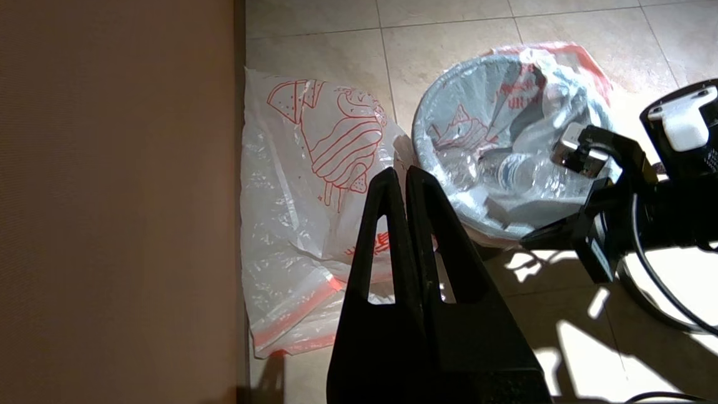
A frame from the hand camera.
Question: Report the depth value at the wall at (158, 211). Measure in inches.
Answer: ~14.0 in

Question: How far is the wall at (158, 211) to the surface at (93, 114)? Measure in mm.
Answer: ~107 mm

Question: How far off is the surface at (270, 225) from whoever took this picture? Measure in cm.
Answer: ~63.0 cm

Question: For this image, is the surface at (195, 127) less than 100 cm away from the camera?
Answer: yes

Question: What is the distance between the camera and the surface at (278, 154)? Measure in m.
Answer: ~0.677 m

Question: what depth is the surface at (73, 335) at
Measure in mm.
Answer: ~227 mm

